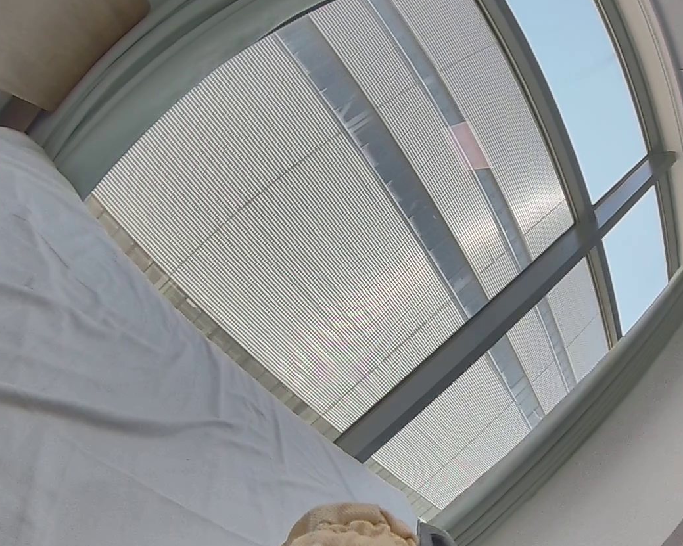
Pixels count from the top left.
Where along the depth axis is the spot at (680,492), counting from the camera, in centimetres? 98.1 centimetres
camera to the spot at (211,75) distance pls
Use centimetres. 103.3 centimetres
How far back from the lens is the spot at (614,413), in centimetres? 159.7 centimetres
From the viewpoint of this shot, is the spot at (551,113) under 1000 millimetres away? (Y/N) N
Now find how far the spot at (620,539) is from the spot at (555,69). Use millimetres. 2451 millimetres
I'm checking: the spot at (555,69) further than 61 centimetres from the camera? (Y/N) Y
